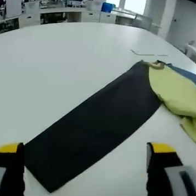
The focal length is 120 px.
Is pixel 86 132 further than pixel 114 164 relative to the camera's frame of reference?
Yes

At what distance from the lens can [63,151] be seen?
0.534 ft

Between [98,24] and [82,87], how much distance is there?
82.5 cm

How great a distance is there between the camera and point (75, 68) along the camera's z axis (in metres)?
0.328

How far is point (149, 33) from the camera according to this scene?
977 mm

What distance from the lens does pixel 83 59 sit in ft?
1.222

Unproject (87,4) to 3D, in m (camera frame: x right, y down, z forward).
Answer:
(-0.150, -2.006, 1.917)

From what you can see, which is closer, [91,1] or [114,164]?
[114,164]

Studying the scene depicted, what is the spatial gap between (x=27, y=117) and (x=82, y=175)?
0.481 ft

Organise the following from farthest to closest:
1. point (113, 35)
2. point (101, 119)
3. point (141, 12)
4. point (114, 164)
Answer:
point (141, 12) → point (113, 35) → point (101, 119) → point (114, 164)

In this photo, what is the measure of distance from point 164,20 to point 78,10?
3252mm

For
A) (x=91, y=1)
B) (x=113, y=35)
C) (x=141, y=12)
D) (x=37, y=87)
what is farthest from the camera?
(x=141, y=12)

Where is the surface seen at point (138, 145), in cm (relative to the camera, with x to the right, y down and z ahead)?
(7.6, 8.7, 19.5)

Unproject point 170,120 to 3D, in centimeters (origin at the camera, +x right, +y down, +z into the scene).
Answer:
(18.2, 5.6, 24.8)

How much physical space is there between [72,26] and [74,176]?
0.849 metres

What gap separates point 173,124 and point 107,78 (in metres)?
0.216

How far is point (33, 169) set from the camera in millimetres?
131

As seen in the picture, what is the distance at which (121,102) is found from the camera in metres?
0.256

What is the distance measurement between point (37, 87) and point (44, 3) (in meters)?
4.807

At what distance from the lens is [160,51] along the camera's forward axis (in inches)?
24.53

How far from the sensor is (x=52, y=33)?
1.838 ft

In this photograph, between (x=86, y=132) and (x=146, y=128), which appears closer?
(x=86, y=132)

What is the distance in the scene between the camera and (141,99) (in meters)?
0.273
